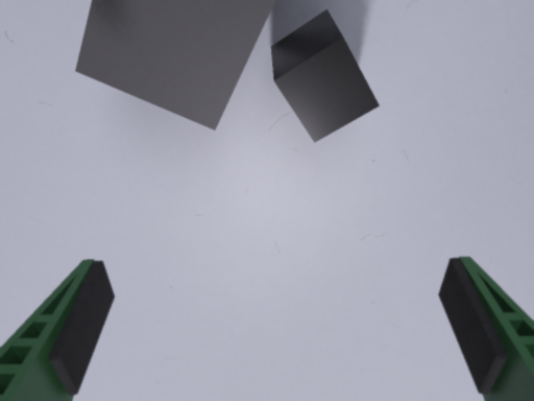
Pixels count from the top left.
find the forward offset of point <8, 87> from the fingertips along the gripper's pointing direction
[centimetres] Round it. Looks like 13 centimetres.
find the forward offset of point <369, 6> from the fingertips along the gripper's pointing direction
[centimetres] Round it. Looks like 13 centimetres.
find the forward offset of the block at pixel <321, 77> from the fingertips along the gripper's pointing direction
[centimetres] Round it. Looks like 8 centimetres.
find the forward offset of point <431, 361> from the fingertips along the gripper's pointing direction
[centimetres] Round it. Looks like 13 centimetres.
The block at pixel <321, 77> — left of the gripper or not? No.
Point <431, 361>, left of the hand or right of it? Pretty sure it's right.
